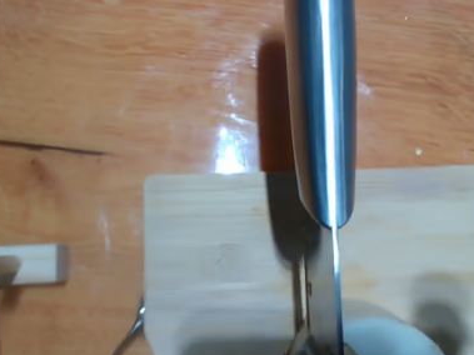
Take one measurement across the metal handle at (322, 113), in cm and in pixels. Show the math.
Physical size ≈ 2.0 cm
Opposite edges: (291, 114), (354, 112)
Apparent size = √((354 - 291)² + (114 - 112)²) = 63 px
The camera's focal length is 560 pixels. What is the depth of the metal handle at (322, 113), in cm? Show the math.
Distance = focal length × physical size / apparent size = 560 × 2.0 / 63 = 17.8 cm
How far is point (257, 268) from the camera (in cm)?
28.4
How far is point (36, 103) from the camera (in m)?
0.30
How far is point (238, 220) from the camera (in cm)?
28.5
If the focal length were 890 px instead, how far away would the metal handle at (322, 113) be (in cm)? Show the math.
Distance = focal length × physical size / apparent size = 890 × 2.0 / 63 = 28.3 cm
